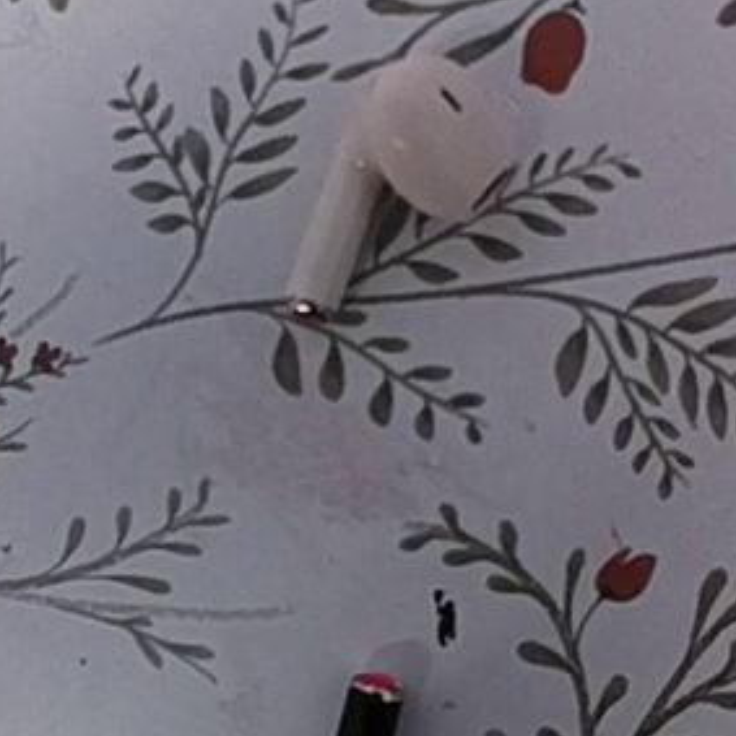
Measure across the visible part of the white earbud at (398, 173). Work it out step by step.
Real span ≈ 3.0 cm
Edge pixels: (291, 303), (474, 83)
Span in pixels = √((474 − 291)² + (303 − 83)²) = 286 px
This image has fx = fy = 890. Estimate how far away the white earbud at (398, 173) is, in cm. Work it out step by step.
Distance = focal length × real span ÷ span in pixels = 890 × 3.0 ÷ 286 = 9.3 cm
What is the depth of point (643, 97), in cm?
9.4
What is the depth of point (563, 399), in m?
0.095
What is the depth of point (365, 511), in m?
0.098
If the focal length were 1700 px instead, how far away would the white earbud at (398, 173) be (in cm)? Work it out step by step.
Distance = focal length × real span ÷ span in pixels = 1700 × 3.0 ÷ 286 = 17.8 cm
